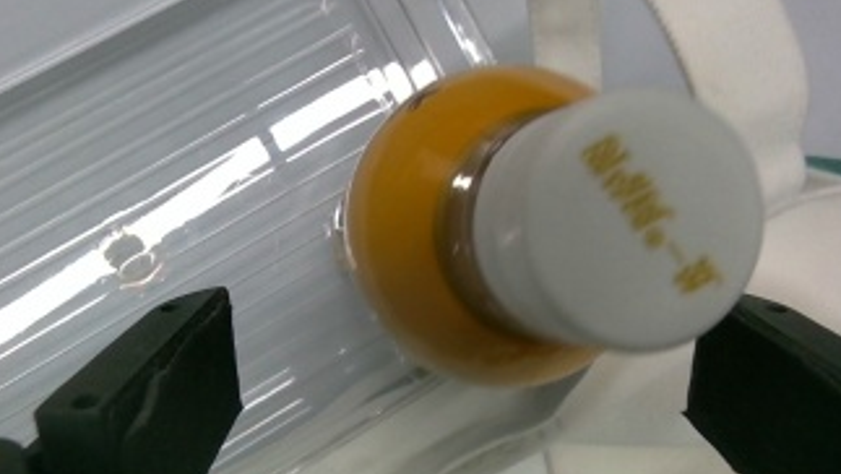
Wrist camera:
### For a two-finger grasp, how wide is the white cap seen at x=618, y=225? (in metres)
About 0.032 metres, judging by the image.

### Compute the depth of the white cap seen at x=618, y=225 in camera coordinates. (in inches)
It's about 2.4 inches away.

